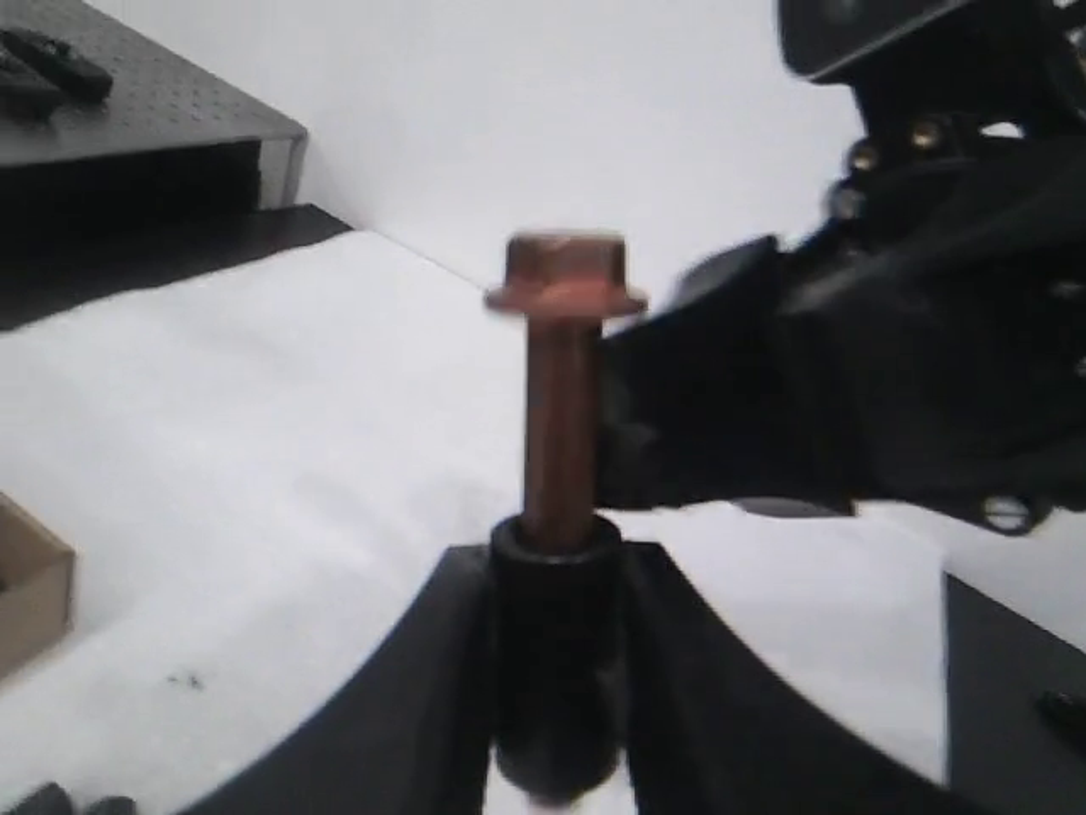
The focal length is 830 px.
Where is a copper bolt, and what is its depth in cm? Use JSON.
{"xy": [560, 391], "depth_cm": 10.4}
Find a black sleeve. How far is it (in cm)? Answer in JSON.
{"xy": [554, 654], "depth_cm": 10.4}
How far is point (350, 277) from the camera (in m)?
0.786
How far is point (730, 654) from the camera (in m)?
0.085
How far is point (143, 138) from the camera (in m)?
0.712
